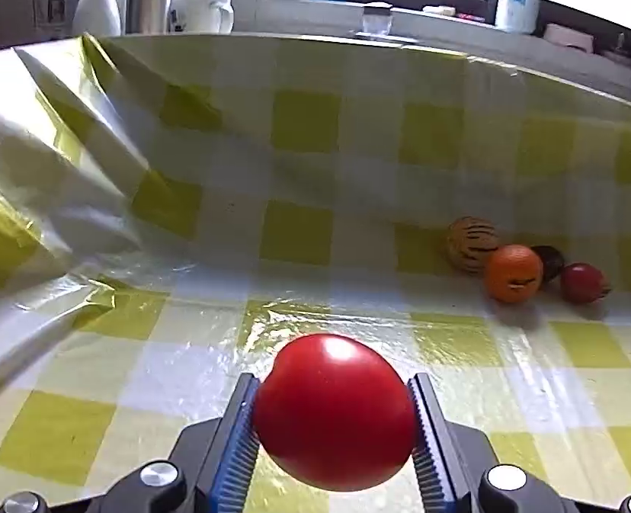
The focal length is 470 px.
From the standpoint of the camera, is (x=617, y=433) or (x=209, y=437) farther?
(x=617, y=433)

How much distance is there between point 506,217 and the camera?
1.319ft

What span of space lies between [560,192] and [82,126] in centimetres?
41.7

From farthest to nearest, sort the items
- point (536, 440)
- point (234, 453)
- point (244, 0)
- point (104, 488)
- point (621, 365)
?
point (244, 0) → point (621, 365) → point (536, 440) → point (104, 488) → point (234, 453)

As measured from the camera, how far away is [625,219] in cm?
39.1

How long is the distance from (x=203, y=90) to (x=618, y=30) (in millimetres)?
1036

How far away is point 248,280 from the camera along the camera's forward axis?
1.115 ft

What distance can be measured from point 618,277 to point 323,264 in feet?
0.922

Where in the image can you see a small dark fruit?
(549, 261)

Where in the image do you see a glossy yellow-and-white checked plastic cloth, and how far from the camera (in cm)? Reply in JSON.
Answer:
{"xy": [91, 438], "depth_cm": 20.3}

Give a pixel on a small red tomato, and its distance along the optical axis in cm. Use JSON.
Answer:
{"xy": [584, 281], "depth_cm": 34.1}

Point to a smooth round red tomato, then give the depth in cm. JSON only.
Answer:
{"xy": [334, 412], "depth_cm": 9.1}

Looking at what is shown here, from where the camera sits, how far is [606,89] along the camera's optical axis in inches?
34.40

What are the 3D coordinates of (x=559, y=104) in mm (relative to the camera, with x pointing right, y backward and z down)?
(220, -369, -140)

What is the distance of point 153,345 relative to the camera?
0.270 m

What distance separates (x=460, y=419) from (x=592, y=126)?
0.312 meters

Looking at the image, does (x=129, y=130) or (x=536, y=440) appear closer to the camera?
(x=536, y=440)

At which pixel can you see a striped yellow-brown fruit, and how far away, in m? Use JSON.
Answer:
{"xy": [473, 243], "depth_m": 0.358}

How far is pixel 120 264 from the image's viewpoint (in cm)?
32.4

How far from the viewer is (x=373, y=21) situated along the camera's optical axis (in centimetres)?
80.0

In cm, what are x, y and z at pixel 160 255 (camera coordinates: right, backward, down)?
(-11.8, -34.3, -0.1)

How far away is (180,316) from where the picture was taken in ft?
0.976
